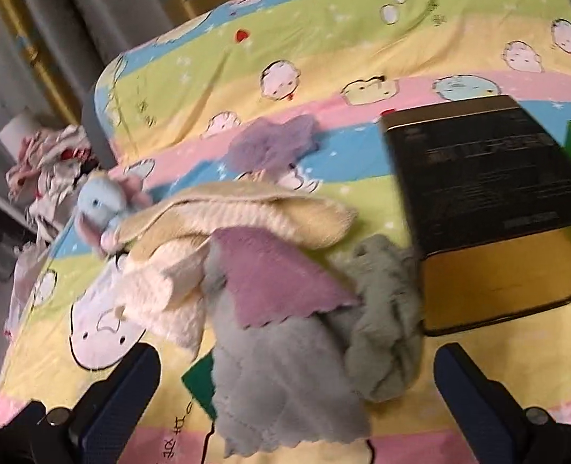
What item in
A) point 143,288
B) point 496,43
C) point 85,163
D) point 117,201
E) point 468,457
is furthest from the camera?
point 85,163

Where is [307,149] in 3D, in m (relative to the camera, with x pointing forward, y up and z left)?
(0.362, 0.093, -0.024)

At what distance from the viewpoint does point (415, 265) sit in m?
0.152

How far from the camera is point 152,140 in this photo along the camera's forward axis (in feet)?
1.978

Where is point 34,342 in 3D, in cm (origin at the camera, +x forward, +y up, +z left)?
(33.8, -14.4, 35.1)

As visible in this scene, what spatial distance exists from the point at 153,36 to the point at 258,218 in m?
0.968

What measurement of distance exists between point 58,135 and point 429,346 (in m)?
0.844

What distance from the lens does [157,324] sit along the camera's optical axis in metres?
0.198

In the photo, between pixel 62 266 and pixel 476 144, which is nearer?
pixel 476 144

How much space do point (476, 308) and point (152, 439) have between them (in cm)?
25.7

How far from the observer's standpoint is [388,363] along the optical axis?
149 mm

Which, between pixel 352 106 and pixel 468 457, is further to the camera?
pixel 352 106

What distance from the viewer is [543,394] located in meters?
0.135

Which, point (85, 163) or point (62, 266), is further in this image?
point (85, 163)

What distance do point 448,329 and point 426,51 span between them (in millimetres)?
455

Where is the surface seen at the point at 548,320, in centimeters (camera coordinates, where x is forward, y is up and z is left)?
(16.4, -5.7, -17.8)

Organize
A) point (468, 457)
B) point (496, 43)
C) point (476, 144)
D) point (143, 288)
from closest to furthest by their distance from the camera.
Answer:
point (468, 457) → point (476, 144) → point (143, 288) → point (496, 43)

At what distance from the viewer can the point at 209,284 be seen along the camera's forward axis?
215 mm

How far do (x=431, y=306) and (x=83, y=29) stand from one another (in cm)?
125.3

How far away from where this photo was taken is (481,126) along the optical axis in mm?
185

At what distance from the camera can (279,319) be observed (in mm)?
179

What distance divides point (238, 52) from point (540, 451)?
605mm

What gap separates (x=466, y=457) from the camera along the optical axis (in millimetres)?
133
